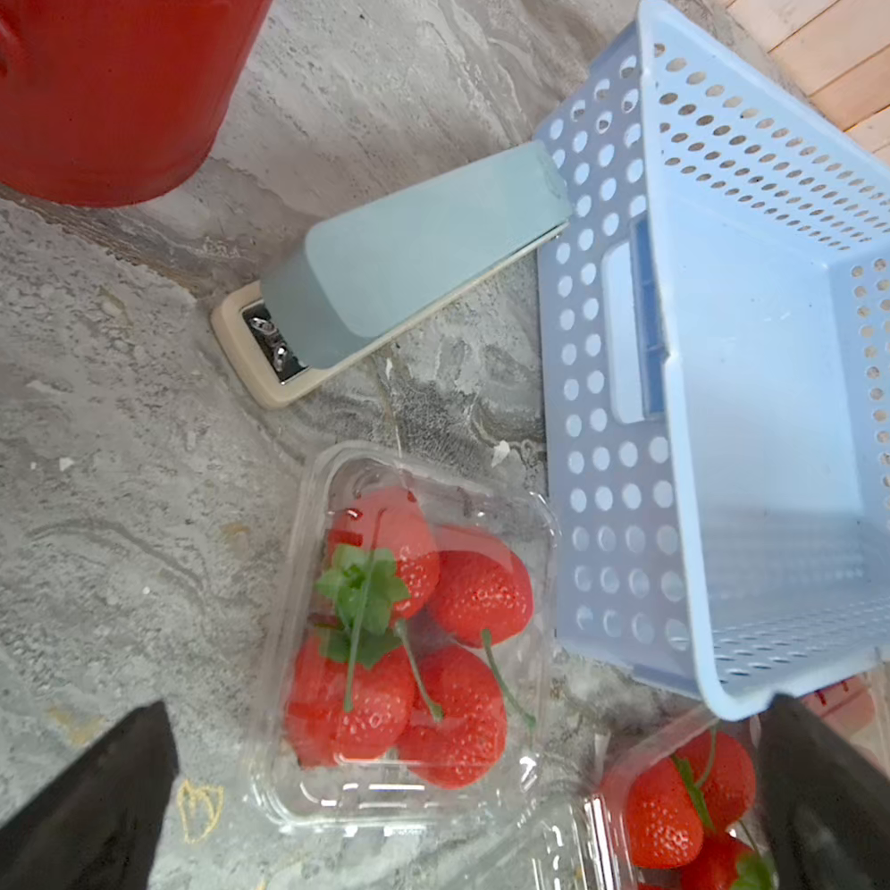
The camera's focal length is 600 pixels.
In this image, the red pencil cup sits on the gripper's left.
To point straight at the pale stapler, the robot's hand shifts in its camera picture up.
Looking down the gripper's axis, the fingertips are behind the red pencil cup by 0.076 metres.
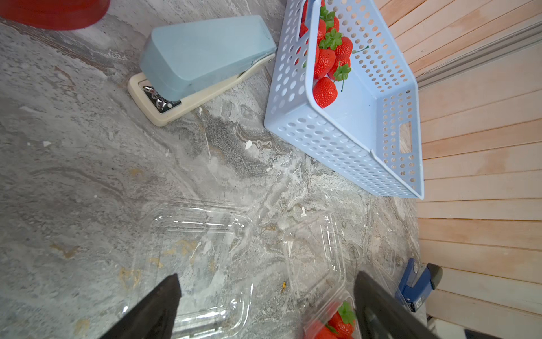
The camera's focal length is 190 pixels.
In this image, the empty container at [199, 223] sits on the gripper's left.
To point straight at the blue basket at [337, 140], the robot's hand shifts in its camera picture up.
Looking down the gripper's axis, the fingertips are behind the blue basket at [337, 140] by 0.154 metres.
